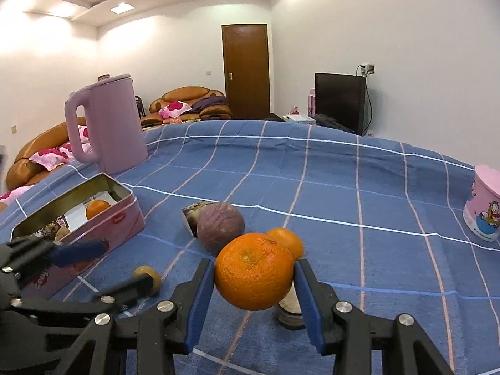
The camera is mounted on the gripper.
**Say which is nearer to the lens: the small dark-and-pale fruit at x=290, y=310 or the big orange.**
big orange

**I need the width of the big orange. (Unit: m) Just the number.**
0.043

**Q: distance between the small dark-and-pale fruit at x=290, y=310 and the blue checked cloth at x=375, y=183? (Unit: m) Just the number.**
0.271

**ok so the pink kettle and the round purple fruit at x=220, y=228, which one is further away from the camera in this shot**
pink kettle

